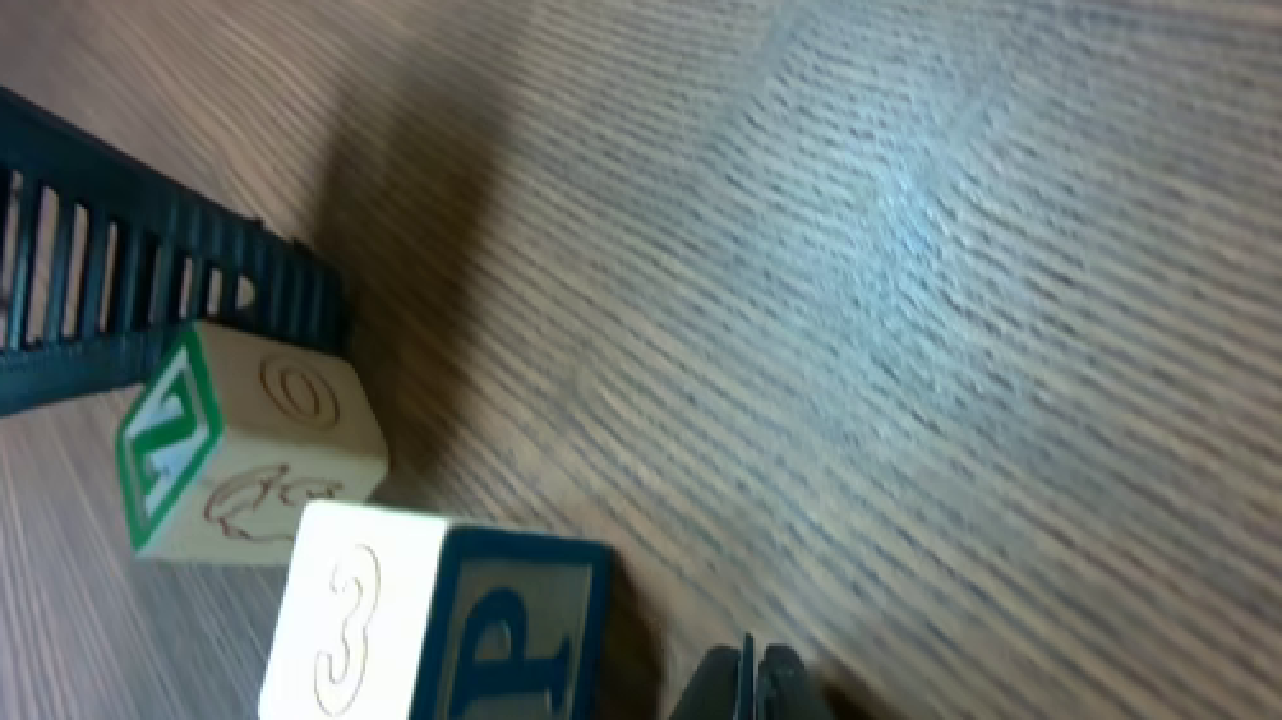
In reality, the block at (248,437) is 4.3 centimetres wide.
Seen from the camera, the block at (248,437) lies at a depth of 12.8 centimetres.
